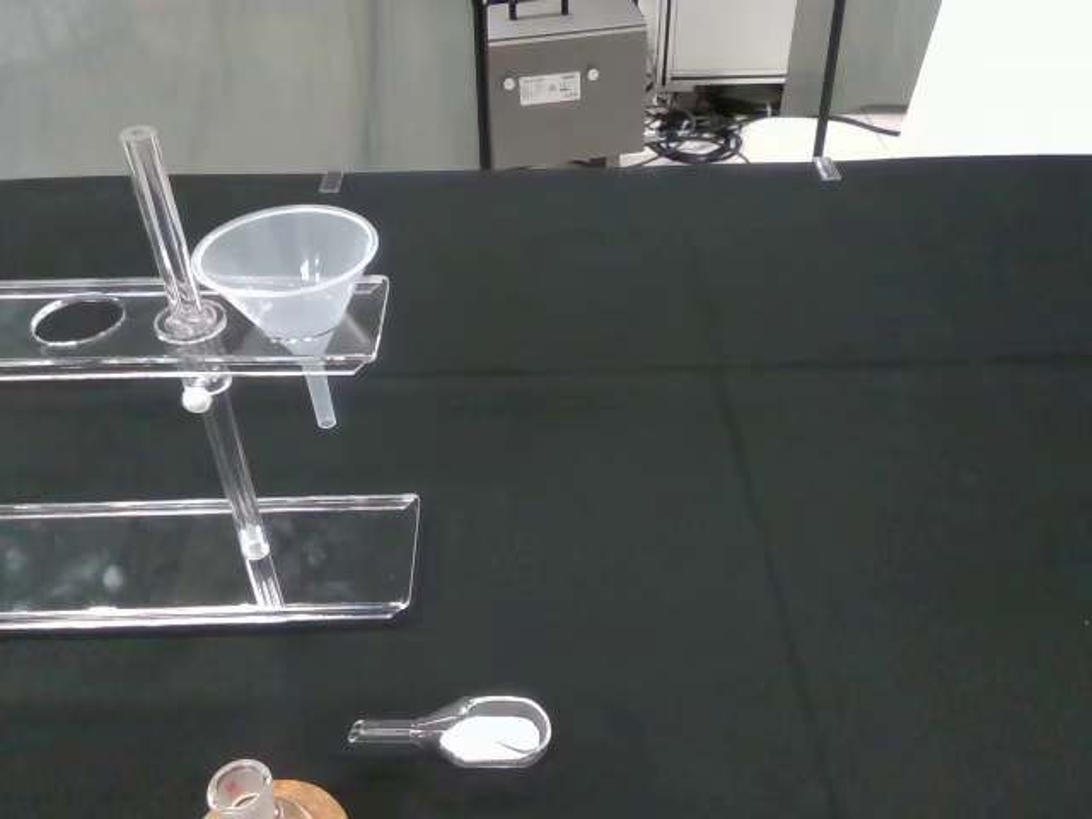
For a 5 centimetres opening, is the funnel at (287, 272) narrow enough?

no

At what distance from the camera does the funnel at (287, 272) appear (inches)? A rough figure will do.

21 inches

